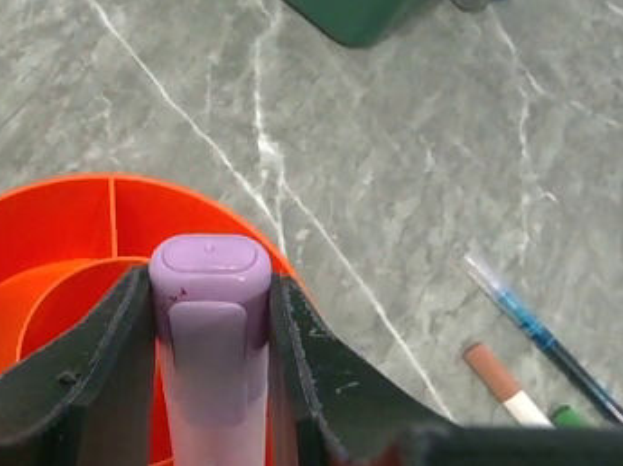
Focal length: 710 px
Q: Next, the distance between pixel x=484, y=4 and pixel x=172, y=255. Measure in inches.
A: 17.2 in.
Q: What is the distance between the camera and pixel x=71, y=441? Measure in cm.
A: 6.9 cm.
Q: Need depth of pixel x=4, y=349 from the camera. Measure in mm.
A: 237 mm.
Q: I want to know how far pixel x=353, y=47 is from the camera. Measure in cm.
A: 45.7 cm.
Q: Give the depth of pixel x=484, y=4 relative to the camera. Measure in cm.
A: 50.7 cm.
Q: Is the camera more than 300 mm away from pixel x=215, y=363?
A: No.
